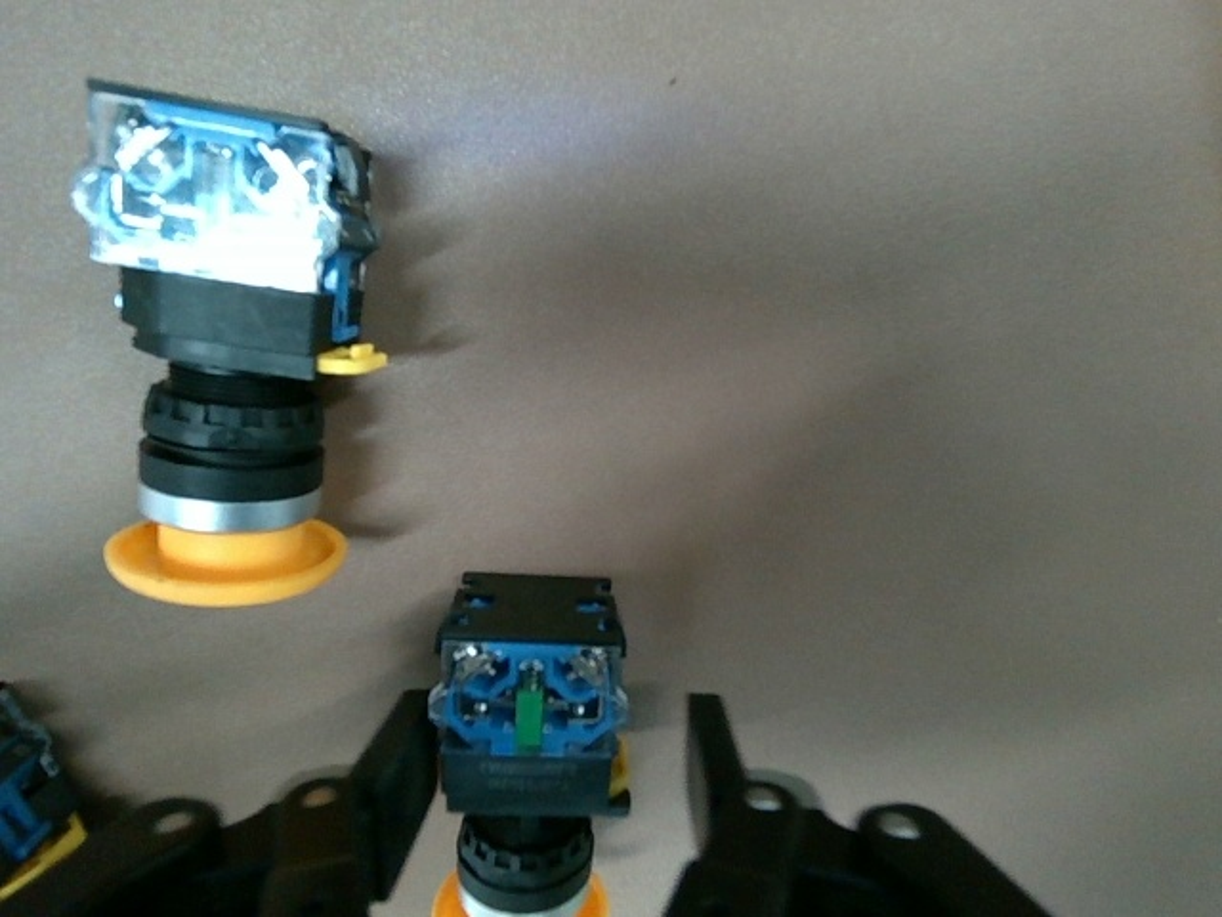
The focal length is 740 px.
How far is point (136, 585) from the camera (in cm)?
12.1
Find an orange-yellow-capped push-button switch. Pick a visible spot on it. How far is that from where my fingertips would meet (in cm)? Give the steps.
Where the fingertips would meet: at (567, 730), depth ≈ 16.4 cm
Orange-yellow-capped push-button switch: at (531, 713), depth ≈ 13.2 cm
Forward = object depth − fingertip depth = 13.2 − 16.4 = -3.2 cm
Right of the fingertips ≈ -0.4 cm
Down from the fingertips ≈ -1.5 cm
Distance = √(forward² + right² + down²) = √((-3.2)² + (-0.4)² + (-1.5)²) = 3.6 cm
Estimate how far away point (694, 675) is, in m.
0.17
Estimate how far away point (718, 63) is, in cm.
13.1
